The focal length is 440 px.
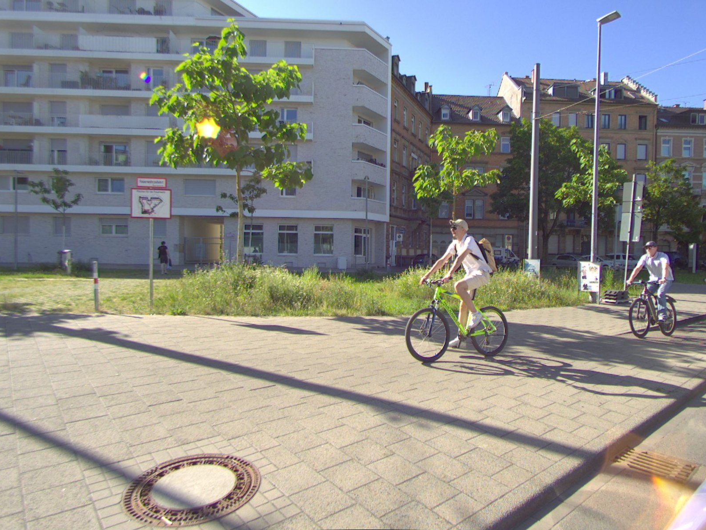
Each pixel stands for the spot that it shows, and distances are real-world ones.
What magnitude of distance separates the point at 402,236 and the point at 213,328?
99.9ft

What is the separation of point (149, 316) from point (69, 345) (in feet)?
7.50

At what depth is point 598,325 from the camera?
8.94 metres

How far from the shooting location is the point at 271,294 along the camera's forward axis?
1005cm

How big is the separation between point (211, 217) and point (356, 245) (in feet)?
41.3

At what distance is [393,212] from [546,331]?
31.2m

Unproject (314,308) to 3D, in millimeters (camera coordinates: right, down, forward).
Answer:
(-828, 901, 9530)

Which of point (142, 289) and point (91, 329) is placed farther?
point (142, 289)

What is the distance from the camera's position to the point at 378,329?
7.60 meters

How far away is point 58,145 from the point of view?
1356 inches

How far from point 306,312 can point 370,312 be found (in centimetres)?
136

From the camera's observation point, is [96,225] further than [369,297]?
Yes

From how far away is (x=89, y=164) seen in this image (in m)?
34.3

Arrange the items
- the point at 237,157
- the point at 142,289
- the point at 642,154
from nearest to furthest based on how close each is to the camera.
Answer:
the point at 237,157
the point at 142,289
the point at 642,154

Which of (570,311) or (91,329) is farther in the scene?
(570,311)

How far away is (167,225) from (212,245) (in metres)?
7.84

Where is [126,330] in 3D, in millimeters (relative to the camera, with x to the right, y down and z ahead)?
(-3443, 960, 6840)

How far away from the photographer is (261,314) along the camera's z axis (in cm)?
887

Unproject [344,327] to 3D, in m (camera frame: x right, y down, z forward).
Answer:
(-0.13, 1.03, 7.63)

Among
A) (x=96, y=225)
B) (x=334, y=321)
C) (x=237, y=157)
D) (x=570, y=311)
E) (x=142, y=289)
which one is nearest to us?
(x=334, y=321)

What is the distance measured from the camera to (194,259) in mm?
38202

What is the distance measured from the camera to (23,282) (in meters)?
14.8

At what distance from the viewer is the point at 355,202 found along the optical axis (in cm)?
3406
